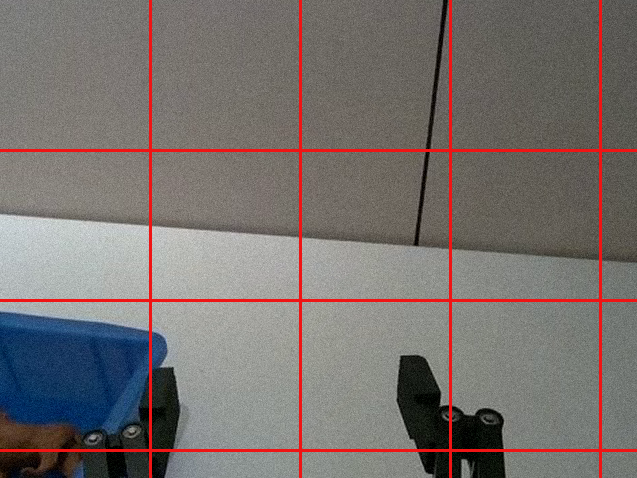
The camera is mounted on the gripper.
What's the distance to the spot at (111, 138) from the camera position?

About 56.4 centimetres.

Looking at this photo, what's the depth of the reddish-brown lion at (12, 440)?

31.4 centimetres or so.

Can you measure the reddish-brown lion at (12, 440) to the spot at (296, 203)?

Best guess: 35.5 centimetres.

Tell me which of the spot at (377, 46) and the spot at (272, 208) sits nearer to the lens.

The spot at (377, 46) is closer to the camera.

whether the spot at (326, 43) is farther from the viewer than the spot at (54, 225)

no

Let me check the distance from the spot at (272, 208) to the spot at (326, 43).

Looks like 18.4 centimetres.

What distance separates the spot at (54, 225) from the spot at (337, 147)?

Best guess: 34.6 centimetres.

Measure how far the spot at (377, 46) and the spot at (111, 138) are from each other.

That's roughly 29.8 centimetres.

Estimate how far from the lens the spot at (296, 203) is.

I'd say 58.1 centimetres.

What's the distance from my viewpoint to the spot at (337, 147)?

Roughly 54.2 centimetres from the viewpoint.

